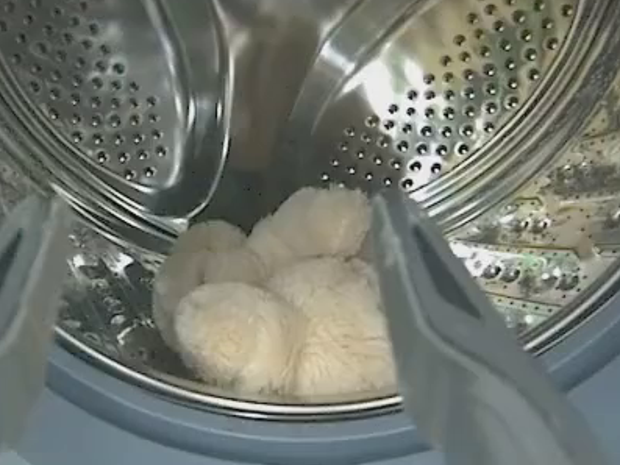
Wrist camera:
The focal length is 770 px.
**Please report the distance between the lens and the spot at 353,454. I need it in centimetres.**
36.0 cm from the camera.

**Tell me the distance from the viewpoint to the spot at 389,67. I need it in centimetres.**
Depth: 59.8 cm.

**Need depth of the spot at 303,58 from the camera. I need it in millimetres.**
Approximately 585 mm.

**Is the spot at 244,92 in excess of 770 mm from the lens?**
no

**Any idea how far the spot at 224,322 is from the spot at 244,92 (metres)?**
About 0.227 m apart.

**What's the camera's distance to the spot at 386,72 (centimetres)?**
Looks like 59.9 cm.

